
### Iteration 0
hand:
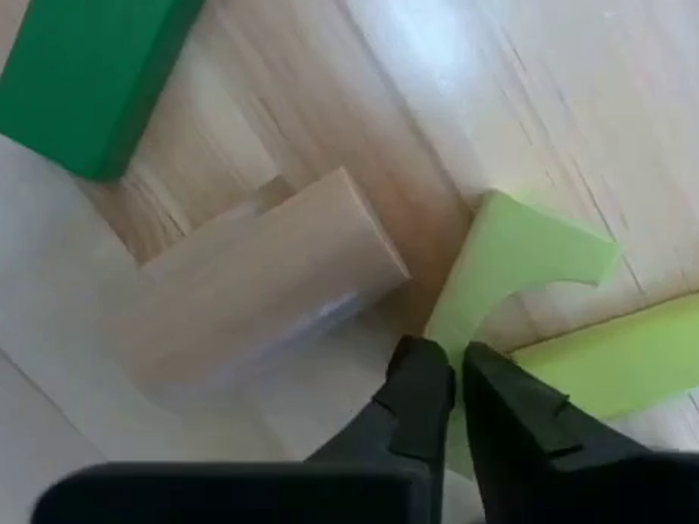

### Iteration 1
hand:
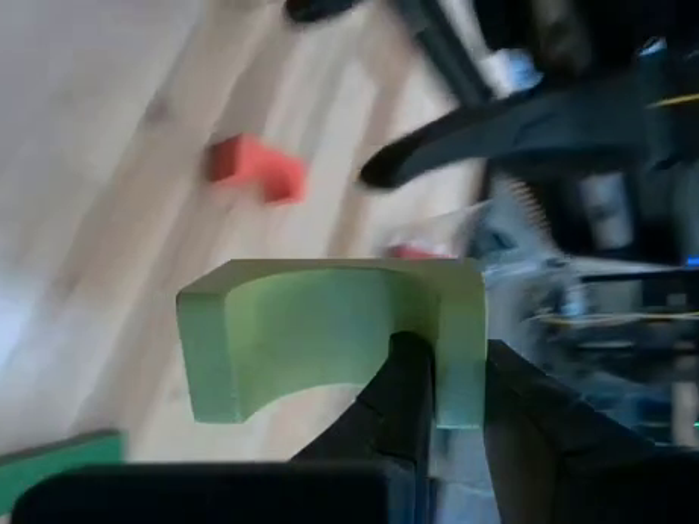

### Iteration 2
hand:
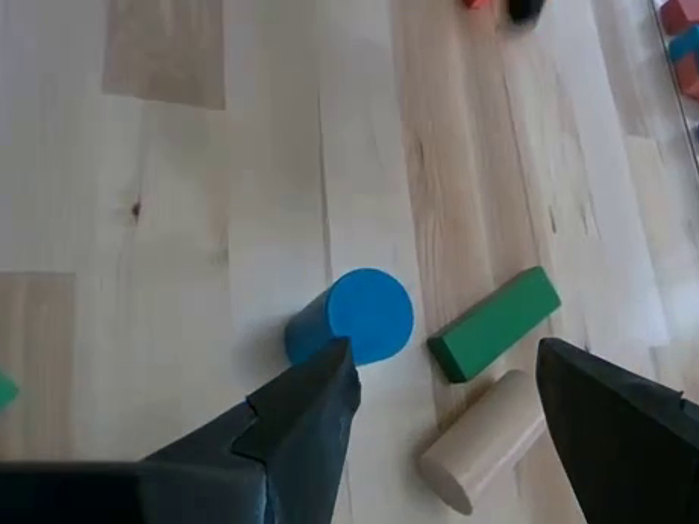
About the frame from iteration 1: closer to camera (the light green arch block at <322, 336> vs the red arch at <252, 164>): the light green arch block
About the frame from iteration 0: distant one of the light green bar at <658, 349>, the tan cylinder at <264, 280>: the light green bar
